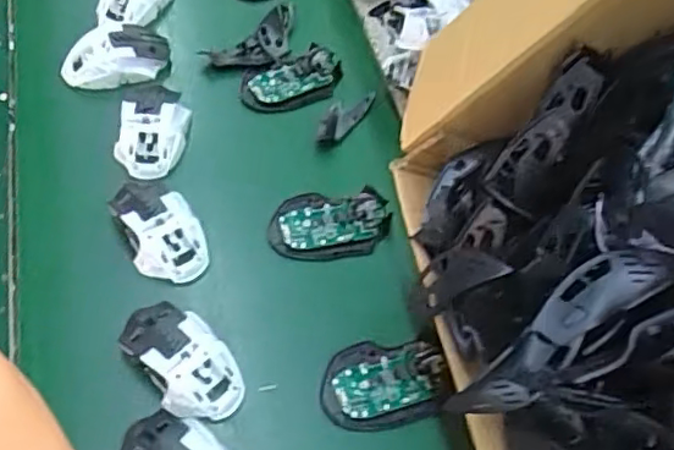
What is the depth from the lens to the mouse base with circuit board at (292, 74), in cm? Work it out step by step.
Edges: (243, 103), (341, 61)
Real span across the line of sight ≈ 11.6 cm
Span in pixels = sqrt((341 - 243)^2 + (103 - 61)^2) = 107 px
Focal length ≈ 720 px
Depth = focal length * real span / span in pixels = 720 * 11.6 / 107 = 78.1 cm
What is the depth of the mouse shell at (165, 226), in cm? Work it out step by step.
Edges: (139, 182), (184, 284)
Real span across the line of sight ≈ 10.3 cm
Span in pixels = sqrt((184 - 139)^2 + (284 - 182)^2) = 111 px
Depth = focal length * real span / span in pixels = 720 * 10.3 / 111 = 66.8 cm
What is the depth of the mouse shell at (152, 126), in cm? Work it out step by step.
Edges: (152, 84), (152, 180)
Real span across the line of sight ≈ 9.7 cm
Span in pixels = 180 - 84 = 96 px
Depth = focal length * real span / span in pixels = 720 * 9.7 / 96 = 72.7 cm
